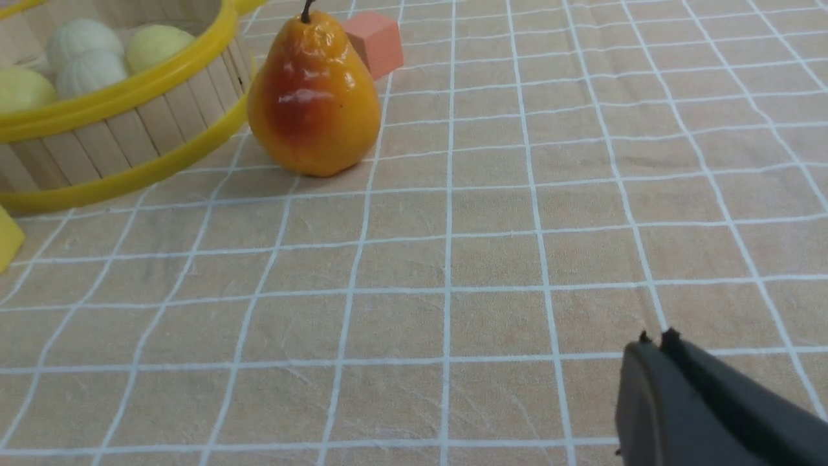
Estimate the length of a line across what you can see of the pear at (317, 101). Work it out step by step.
Real span ≈ 7.8 cm
Endpoints: (268, 55), (369, 150)
Apparent span = √((369 − 268)² + (150 − 55)²) = 139 px
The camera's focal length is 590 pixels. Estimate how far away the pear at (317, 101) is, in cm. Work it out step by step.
Distance from the camera = focal length × real span ÷ apparent span = 590 × 7.8 ÷ 139 = 33.1 cm
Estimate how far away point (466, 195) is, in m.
0.34
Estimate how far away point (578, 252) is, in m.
0.29
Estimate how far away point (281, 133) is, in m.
0.33
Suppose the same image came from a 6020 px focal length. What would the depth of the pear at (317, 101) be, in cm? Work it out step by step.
Distance from the camera = focal length × real span ÷ apparent span = 6020 × 7.8 ÷ 139 = 337.8 cm
